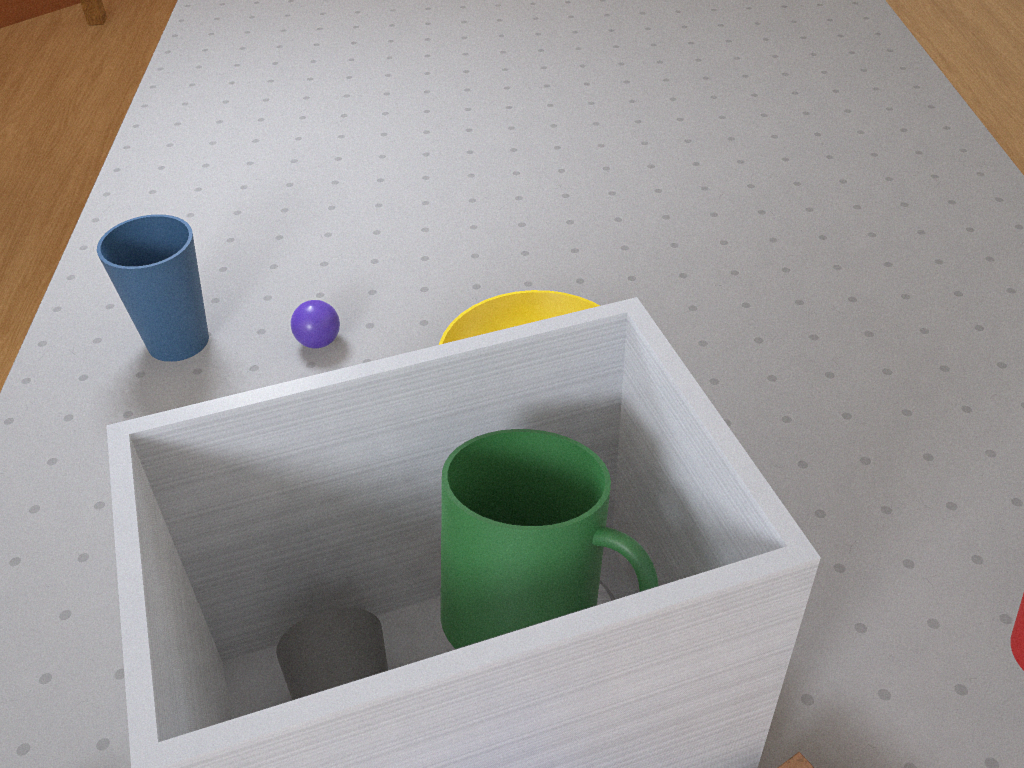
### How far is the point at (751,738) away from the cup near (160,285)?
Approximately 57 cm.

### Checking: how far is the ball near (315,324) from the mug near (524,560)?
Approximately 44 cm.

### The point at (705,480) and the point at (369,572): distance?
Approximately 24 cm.

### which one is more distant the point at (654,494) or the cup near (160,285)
The cup near (160,285).

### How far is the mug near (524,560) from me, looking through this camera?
Approximately 50 cm.

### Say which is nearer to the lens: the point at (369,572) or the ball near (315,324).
The point at (369,572).

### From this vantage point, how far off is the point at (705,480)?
Approximately 53 cm.

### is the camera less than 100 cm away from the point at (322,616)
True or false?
True.

